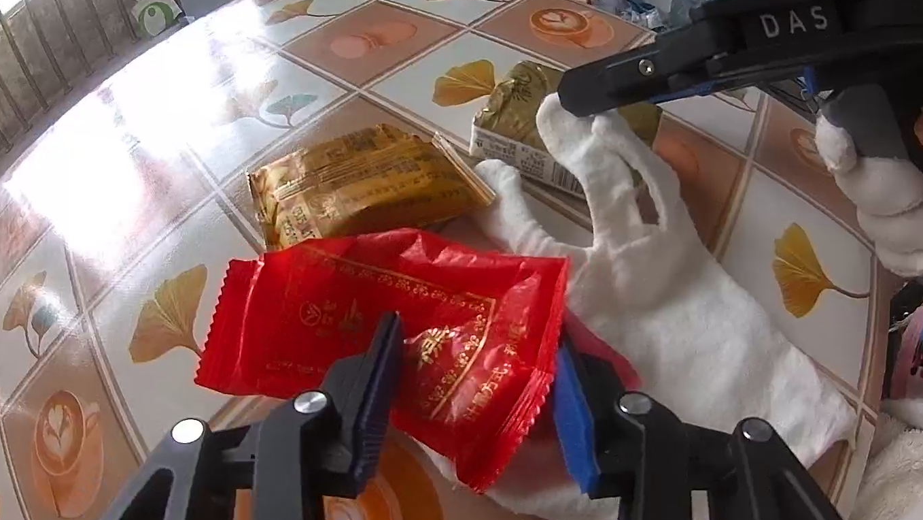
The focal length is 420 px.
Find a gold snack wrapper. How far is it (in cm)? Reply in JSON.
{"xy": [363, 182], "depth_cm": 14.9}
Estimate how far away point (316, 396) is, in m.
0.076
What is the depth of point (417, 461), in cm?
11.0
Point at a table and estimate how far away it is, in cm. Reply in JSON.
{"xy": [146, 148], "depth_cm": 20.4}
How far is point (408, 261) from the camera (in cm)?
11.4
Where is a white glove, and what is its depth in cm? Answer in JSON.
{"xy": [663, 312], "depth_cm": 13.1}
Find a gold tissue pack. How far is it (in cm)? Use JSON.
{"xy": [527, 120], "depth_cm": 16.3}
